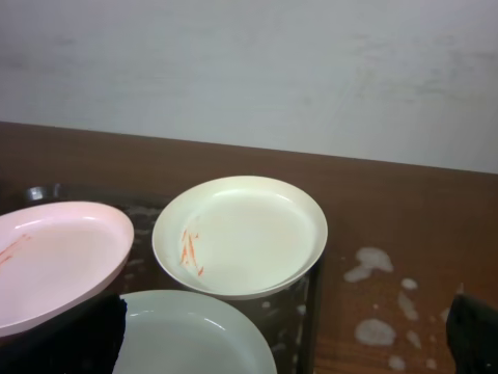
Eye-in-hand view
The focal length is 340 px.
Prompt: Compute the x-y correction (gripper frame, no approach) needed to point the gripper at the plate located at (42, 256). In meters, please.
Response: 0.261 meters left, then 0.145 meters down.

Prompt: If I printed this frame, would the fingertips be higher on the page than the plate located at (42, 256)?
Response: No.

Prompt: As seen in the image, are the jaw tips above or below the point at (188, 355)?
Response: Above.

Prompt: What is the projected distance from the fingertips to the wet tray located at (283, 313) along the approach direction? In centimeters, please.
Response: About 15.8 centimeters.

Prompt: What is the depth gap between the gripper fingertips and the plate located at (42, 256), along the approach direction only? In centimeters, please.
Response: About 21.9 centimeters.

